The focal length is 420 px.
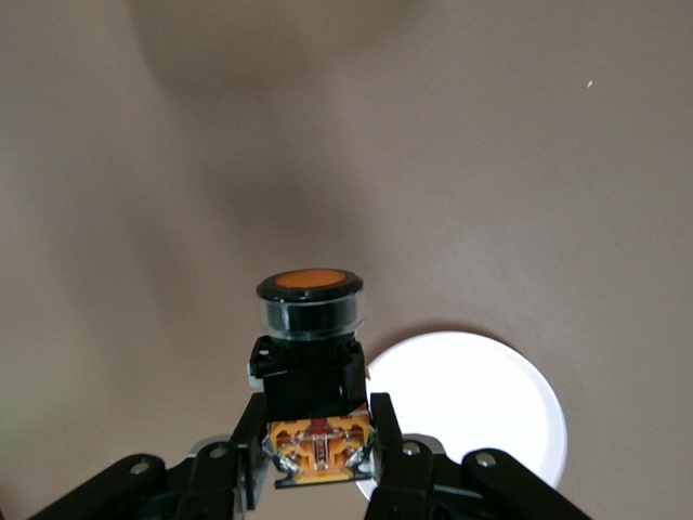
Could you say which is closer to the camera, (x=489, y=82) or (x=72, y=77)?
(x=489, y=82)

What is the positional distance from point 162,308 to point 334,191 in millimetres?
193

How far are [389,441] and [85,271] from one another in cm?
38.0

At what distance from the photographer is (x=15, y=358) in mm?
410

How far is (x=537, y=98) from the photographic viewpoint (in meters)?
0.341

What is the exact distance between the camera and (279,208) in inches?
14.56

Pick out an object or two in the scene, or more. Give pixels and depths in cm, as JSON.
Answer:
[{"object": "plate", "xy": [487, 406], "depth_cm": 36.1}, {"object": "switch", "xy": [310, 325], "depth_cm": 12.3}]

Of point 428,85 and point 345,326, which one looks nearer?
point 345,326

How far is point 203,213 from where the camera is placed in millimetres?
378

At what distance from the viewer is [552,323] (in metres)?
0.354

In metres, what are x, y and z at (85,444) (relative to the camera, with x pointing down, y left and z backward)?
(0.181, 0.261, -0.410)

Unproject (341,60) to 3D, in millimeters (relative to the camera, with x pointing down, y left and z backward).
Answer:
(-171, 6, -354)

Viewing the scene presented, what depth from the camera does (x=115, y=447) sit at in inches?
16.00

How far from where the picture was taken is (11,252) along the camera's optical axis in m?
0.401

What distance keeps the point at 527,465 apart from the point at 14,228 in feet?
1.710

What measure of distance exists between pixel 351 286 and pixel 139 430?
0.375 meters

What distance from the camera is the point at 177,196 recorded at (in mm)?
379

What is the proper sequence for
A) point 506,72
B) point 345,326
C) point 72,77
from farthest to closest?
point 72,77, point 506,72, point 345,326
